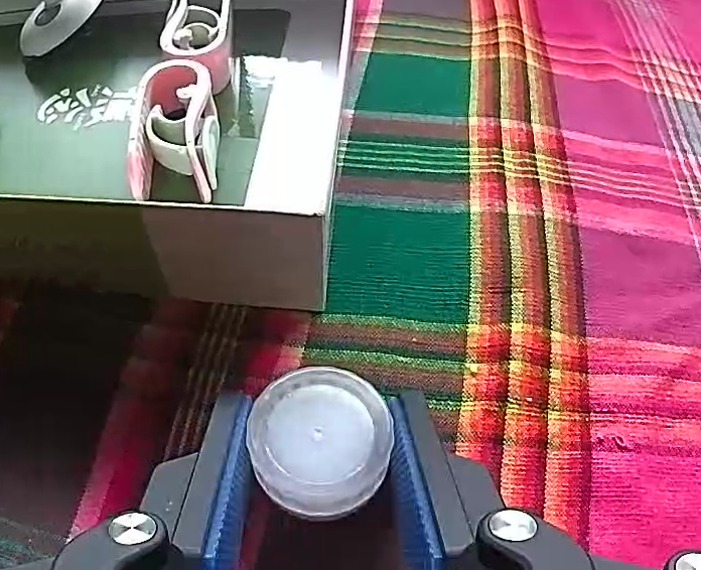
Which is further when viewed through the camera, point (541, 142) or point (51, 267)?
point (541, 142)

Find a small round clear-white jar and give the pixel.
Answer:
[318, 455]

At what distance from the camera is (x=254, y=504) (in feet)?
0.392

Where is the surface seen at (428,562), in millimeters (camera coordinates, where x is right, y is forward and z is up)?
(11, 76, -37)

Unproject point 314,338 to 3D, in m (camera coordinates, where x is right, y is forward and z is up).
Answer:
(-0.008, 0.143, -0.012)

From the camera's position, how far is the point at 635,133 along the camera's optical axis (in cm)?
19.1

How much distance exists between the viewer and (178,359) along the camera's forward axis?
5.46 inches

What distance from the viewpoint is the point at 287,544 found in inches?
4.54

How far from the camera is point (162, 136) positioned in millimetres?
164

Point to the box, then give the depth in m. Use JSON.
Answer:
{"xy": [36, 249], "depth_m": 0.133}

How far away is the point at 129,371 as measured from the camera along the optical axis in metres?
0.136

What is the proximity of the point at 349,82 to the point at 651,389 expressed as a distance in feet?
0.442

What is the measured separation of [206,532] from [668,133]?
0.193 metres

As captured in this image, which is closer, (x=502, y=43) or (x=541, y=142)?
(x=541, y=142)

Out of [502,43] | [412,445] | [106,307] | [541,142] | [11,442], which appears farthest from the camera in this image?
[502,43]

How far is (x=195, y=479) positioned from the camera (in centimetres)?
9.0

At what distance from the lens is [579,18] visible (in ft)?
0.765

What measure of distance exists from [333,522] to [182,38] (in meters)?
0.151

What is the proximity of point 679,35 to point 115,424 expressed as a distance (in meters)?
0.267
